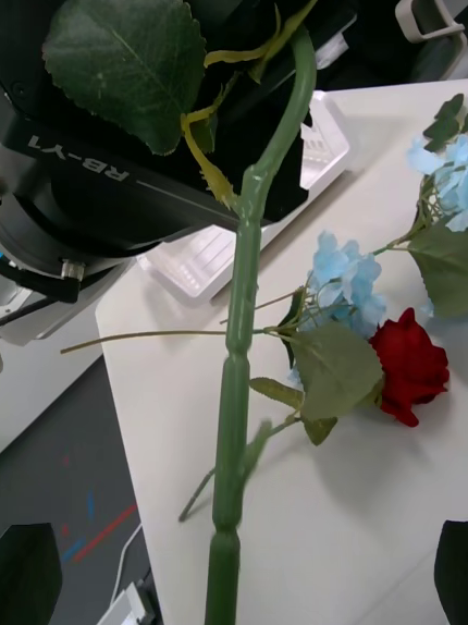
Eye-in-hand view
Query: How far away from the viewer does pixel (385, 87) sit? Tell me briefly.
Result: Close to 77.3 cm.
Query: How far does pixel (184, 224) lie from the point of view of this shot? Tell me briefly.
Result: 17.2 cm from the camera.
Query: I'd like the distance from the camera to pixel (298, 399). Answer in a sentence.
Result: I'd estimate 38.3 cm.
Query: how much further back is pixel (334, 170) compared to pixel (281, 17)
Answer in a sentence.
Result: Pixel (334, 170) is farther by 53.1 cm.
